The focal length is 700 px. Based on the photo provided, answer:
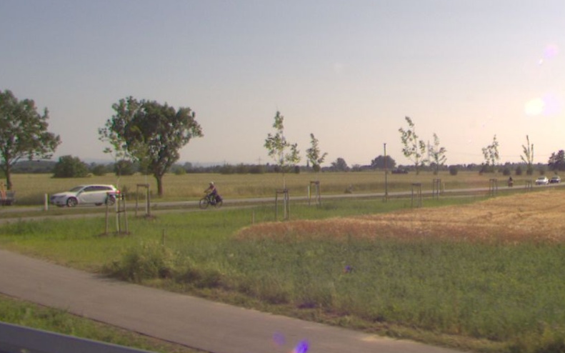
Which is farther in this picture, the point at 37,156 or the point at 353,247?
the point at 37,156

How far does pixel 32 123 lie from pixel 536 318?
57026 mm

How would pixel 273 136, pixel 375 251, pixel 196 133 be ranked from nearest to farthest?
pixel 375 251 → pixel 273 136 → pixel 196 133

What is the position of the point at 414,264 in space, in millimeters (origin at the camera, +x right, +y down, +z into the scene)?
(4111, 2633, 21480)

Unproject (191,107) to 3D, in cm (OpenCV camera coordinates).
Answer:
(-888, -674, 7415)

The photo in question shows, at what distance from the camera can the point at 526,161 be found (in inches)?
2904

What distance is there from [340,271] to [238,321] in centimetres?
578

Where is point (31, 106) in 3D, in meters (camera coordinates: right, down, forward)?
(-20.98, -5.82, 65.41)

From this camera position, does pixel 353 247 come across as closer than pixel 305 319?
No

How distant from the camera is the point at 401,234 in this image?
88.9 feet

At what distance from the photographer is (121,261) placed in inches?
852

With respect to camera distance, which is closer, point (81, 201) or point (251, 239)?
point (251, 239)

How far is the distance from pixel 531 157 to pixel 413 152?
29.4 m

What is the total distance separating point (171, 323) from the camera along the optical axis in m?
15.0

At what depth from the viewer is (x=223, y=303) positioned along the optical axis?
17.2m

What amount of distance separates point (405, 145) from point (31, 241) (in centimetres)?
2922

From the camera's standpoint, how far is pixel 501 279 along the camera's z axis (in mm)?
18294

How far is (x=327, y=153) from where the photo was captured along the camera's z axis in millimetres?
48994

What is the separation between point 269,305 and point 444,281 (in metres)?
4.91

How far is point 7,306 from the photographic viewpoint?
16.2m

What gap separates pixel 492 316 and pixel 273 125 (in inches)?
971

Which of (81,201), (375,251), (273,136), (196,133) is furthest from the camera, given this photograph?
(196,133)

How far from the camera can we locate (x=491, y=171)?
66479 millimetres
